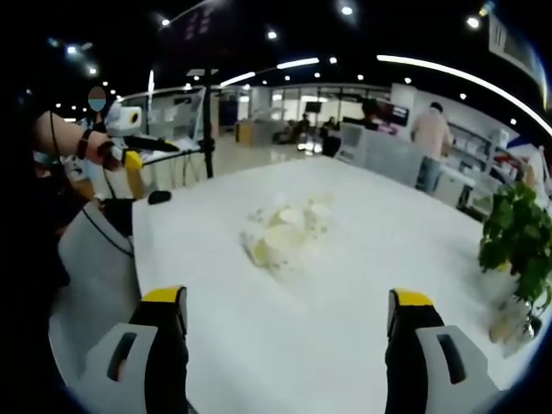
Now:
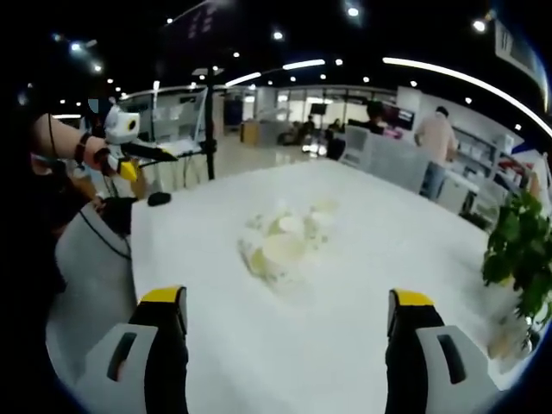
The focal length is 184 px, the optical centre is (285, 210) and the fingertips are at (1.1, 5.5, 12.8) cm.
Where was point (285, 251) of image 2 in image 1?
[286, 240]
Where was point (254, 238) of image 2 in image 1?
[255, 230]
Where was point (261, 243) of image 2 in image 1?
[263, 234]
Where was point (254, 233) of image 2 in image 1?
[256, 225]
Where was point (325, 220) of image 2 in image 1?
[324, 212]
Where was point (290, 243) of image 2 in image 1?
[291, 233]
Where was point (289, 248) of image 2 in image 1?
[290, 238]
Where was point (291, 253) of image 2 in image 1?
[292, 242]
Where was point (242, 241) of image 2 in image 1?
[244, 234]
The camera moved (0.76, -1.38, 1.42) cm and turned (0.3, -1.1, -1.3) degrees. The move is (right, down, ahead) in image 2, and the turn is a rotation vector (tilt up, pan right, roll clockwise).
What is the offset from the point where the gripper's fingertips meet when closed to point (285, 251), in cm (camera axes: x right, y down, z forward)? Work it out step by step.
In image 1: (286, 240)
Lens distortion: small
Corrected for the turn = (286, 240) rotated by (-0.3, 1.1, 1.3) degrees = (289, 241)
Disparity in y = 241 − 251 = -10 px
Pixels from centre = 241 − 210 = 31 px
Depth = (focal length × move down − pixels from centre × move ahead) / disparity = (184 × (-1.38) − 31 × 1.42) / (-10) = (-253.92 − 44.02) / (-10) = -297.94 / (-10) = 29.8 cm
Right of the camera ≈ -0.1 cm
Down from the camera ≈ 6.8 cm
From the fingertips = (right, down, depth) − fingertips = (-0.1, 6.8, 29.8) − (1.1, 5.5, 12.8) = (-1.2, 1.3, 17.0) cm
If I closed now, would that point be between the fingertips? no
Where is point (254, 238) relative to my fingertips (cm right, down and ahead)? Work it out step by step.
In image 1: (255, 230)
Lens distortion: small
Corrected for the turn = (255, 230) rotated by (-0.3, 1.1, 1.3) degrees = (258, 230)
Disparity in y = 230 − 238 = -8 px, too small to triangulate
Depth by eye ≈ 34.6 cm
Right of the camera ≈ -6.1 cm
Down from the camera ≈ 5.5 cm
From the fingertips = (right, down, depth) − fingertips = (-6.1, 5.5, 34.6) − (1.1, 5.5, 12.8) = (-7.2, 0.0, 21.8) cm
If I closed now, would that point be between the fingertips? no
